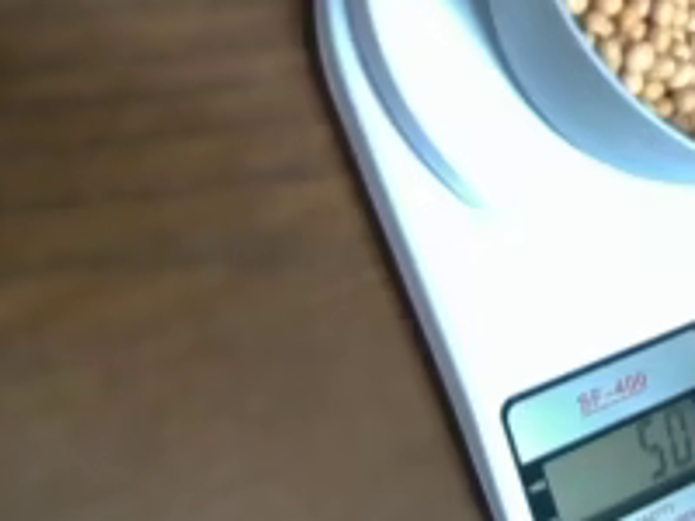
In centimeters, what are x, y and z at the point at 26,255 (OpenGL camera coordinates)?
(-7.3, 0.0, -28.1)

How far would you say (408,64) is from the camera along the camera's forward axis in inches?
11.13

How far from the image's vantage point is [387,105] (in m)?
0.29

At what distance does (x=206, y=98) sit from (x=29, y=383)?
85mm

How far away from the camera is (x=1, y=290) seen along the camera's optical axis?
0.28 m

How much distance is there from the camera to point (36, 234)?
0.28 metres

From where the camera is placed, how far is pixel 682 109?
0.944 ft

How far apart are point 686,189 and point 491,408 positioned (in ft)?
0.26

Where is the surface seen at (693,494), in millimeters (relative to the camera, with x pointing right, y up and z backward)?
(96, -65, -299)

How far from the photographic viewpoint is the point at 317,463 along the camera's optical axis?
28.8cm

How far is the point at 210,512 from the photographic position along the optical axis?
27.7 cm

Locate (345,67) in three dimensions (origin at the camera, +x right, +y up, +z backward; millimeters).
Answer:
(1, 48, -295)

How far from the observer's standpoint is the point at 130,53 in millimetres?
301

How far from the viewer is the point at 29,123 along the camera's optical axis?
289 millimetres

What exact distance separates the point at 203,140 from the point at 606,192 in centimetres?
10.3
